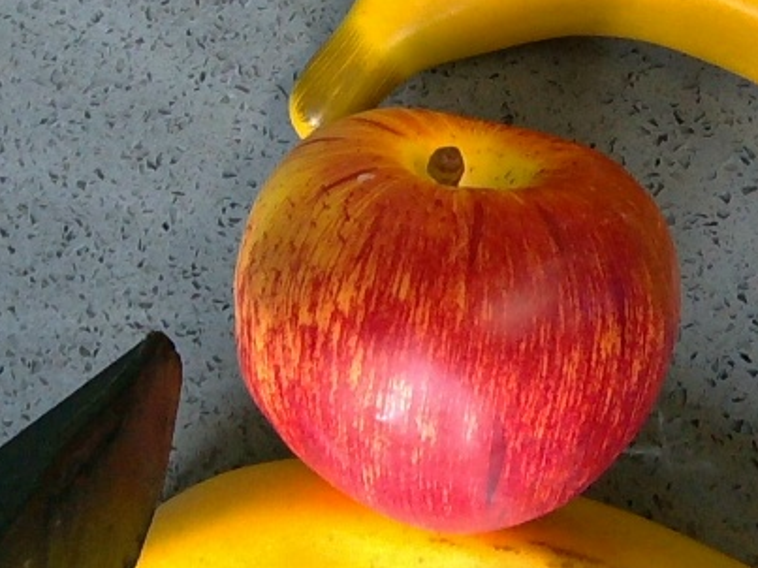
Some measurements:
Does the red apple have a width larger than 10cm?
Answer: No.
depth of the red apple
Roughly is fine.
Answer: 10cm.
